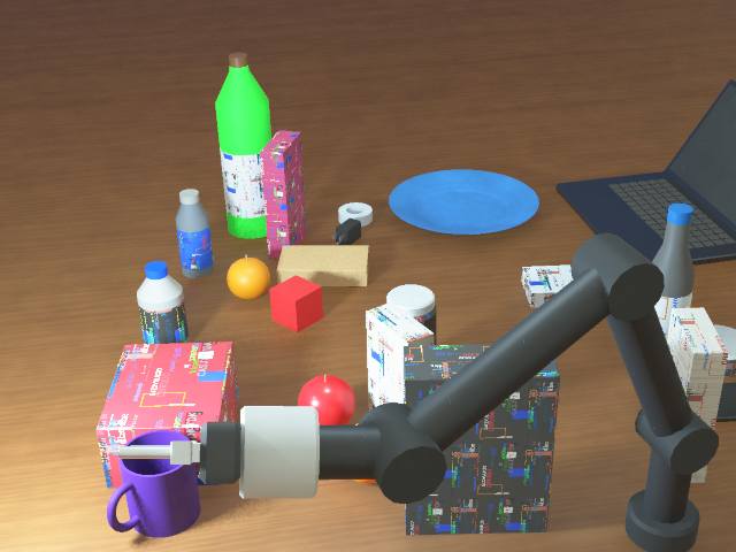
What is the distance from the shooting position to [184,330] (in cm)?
143.9

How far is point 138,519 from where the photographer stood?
44.12 inches

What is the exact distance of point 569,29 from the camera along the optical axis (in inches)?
109.74

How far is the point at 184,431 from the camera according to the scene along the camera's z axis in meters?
1.161

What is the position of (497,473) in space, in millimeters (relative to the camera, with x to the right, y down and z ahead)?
(138, 210, 1079)

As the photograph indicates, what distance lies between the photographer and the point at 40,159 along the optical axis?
6.818ft

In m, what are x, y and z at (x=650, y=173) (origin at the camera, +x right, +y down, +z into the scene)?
(0.536, -0.195, 1.919)

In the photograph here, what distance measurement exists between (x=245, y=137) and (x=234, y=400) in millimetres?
527

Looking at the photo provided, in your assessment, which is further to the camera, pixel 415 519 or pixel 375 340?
pixel 375 340

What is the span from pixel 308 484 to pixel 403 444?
81mm

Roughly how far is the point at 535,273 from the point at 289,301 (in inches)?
15.31

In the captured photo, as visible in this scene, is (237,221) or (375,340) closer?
(375,340)

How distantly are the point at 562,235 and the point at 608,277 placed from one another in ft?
2.830

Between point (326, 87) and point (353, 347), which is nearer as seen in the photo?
point (353, 347)

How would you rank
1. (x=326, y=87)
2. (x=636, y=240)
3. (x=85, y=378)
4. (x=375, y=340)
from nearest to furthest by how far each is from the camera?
(x=375, y=340) < (x=85, y=378) < (x=636, y=240) < (x=326, y=87)

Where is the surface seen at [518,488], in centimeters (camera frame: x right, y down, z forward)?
(16.2, 22.9, 108.9)

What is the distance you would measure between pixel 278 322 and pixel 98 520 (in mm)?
447

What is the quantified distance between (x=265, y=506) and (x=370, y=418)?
37.4cm

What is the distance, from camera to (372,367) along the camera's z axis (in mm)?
1265

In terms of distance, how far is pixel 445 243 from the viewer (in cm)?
171.9

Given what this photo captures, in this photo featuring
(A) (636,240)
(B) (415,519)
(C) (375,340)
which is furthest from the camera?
(A) (636,240)

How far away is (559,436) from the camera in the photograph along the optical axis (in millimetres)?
1266

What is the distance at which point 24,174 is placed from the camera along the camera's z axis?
2014 millimetres
